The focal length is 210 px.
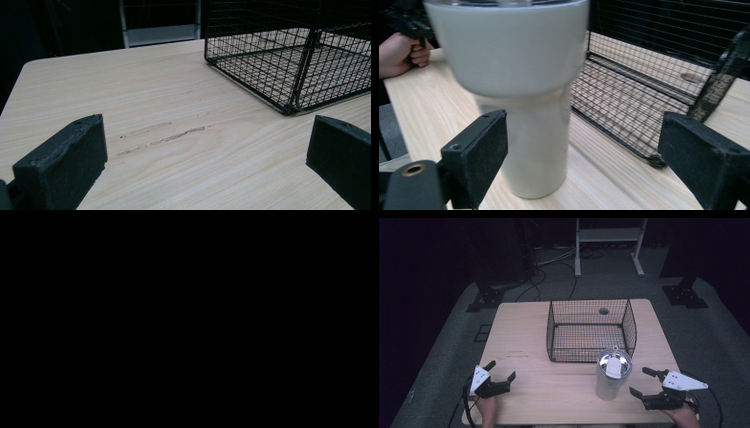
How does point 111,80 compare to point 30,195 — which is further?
point 111,80

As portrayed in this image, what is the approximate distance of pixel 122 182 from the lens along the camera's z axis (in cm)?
17.2

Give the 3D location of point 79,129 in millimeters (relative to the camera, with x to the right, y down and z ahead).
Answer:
(-36, 8, 71)

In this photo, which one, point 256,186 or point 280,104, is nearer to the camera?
point 256,186

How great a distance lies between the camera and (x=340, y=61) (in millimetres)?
414

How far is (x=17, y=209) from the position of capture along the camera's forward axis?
0.048 m

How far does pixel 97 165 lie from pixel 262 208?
0.415 ft

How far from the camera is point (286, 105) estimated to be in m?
0.254

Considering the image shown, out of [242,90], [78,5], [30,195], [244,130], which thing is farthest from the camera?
[78,5]

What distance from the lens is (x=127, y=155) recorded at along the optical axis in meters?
0.199

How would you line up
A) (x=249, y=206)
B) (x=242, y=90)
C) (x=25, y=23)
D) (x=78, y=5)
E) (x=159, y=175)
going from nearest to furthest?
(x=249, y=206) < (x=159, y=175) < (x=242, y=90) < (x=25, y=23) < (x=78, y=5)

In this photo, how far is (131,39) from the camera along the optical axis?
1.993 m

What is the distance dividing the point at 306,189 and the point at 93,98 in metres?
0.277

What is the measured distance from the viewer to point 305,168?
0.596ft

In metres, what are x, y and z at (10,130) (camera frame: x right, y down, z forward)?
(-0.200, 0.029, 0.237)

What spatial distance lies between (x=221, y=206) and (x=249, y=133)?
9.5 centimetres

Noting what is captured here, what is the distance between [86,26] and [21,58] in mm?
612

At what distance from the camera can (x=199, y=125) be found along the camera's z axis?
23.9 centimetres

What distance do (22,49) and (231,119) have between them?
165.7 cm

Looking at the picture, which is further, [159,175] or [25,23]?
[25,23]

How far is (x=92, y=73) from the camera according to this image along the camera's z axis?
1.239 feet

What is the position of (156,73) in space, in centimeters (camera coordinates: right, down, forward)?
(-5.2, -5.6, 37.1)

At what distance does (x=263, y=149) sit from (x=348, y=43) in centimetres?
51.2
